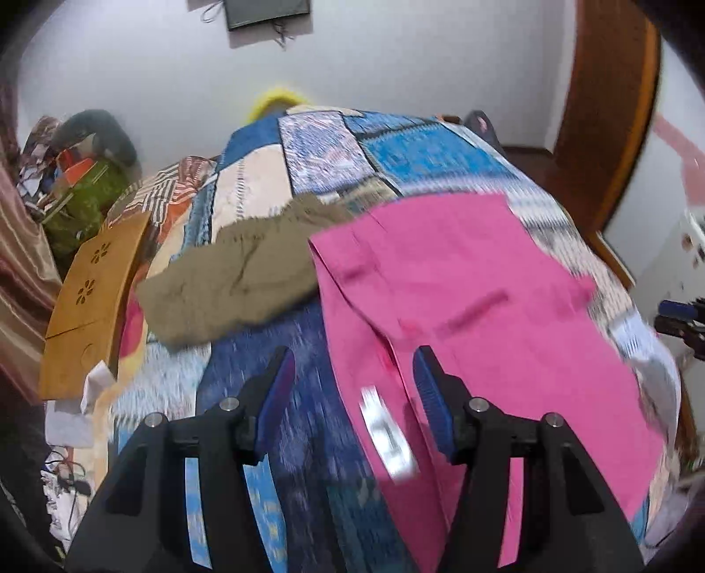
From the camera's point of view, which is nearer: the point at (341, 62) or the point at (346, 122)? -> The point at (346, 122)
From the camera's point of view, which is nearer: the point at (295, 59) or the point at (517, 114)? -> The point at (295, 59)
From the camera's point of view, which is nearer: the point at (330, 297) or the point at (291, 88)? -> The point at (330, 297)
